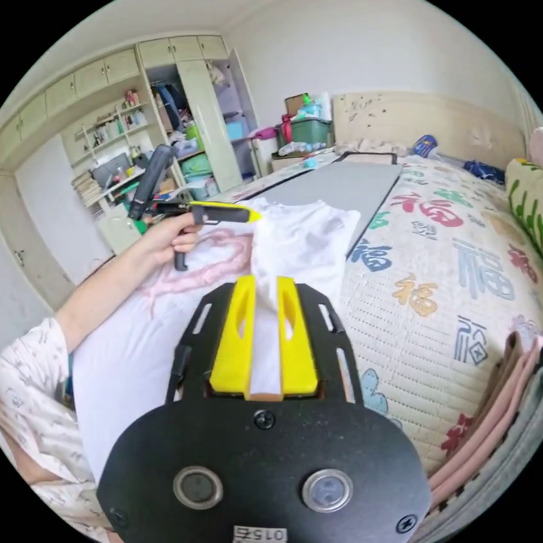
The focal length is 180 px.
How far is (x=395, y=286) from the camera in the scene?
0.24 metres

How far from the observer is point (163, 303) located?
12.94 inches

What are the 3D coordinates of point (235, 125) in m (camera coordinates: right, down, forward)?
(-0.590, -2.468, 2.454)

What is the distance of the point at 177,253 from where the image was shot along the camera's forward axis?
344mm

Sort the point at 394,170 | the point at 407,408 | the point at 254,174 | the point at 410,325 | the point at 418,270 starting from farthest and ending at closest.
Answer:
the point at 254,174 → the point at 394,170 → the point at 418,270 → the point at 410,325 → the point at 407,408

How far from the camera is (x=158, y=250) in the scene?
0.32 metres

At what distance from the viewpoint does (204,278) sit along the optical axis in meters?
0.35

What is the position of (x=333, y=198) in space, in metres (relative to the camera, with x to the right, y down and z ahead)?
(0.201, -0.239, 0.545)

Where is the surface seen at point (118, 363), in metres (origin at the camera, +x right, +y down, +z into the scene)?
(-0.288, 0.169, 0.236)

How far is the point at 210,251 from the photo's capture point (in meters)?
0.43

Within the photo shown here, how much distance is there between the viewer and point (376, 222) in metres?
0.39

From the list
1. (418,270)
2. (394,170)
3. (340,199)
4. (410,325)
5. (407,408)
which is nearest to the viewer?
(407,408)

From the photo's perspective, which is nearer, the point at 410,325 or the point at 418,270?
the point at 410,325

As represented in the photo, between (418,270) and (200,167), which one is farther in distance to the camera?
(200,167)

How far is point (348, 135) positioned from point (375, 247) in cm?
214.4

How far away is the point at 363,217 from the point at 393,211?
109 millimetres

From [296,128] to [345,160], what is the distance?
101.0cm

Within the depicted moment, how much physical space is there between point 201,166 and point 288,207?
253.4cm

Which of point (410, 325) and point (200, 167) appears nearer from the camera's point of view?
point (410, 325)

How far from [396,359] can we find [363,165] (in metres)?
1.17

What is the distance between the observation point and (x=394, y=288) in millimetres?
239

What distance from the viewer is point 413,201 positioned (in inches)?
17.41

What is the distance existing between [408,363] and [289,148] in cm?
223.3
